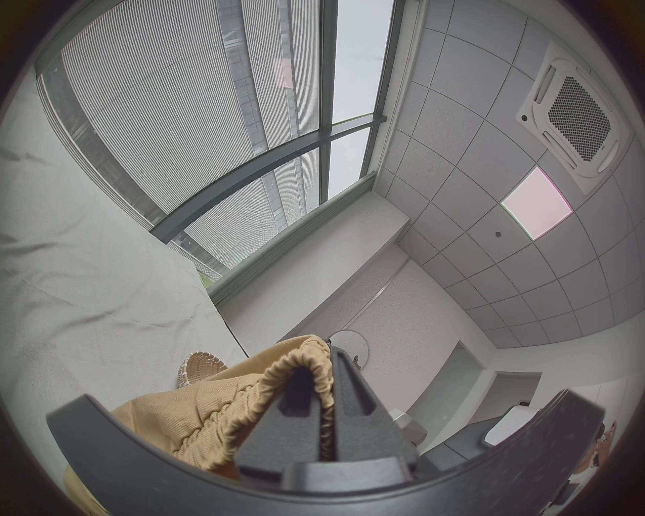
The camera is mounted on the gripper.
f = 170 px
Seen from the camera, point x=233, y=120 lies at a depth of 0.88 m.
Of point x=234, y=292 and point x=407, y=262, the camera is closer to point x=234, y=292.
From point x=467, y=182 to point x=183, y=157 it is 2.52 m.
